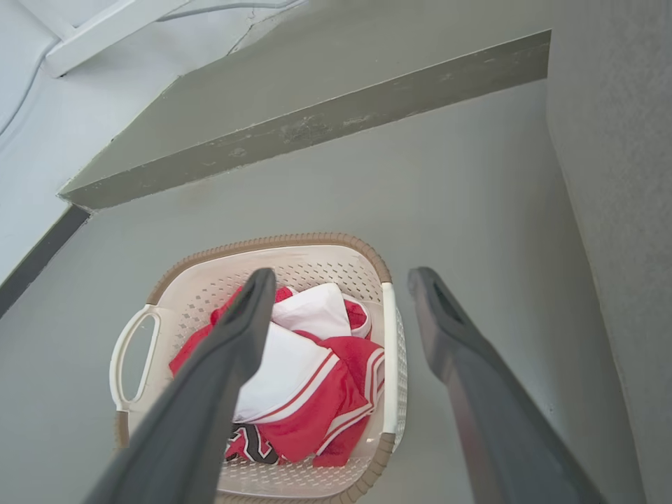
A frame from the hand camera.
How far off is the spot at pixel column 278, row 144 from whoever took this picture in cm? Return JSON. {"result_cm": 60.5}
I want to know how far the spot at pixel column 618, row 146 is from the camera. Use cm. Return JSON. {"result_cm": 19.8}
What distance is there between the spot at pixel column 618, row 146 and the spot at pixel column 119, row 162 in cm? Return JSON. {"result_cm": 80.7}
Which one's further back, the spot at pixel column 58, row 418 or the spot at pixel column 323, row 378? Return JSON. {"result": "spot at pixel column 58, row 418"}
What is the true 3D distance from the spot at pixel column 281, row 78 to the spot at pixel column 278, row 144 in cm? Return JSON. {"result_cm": 11.9}
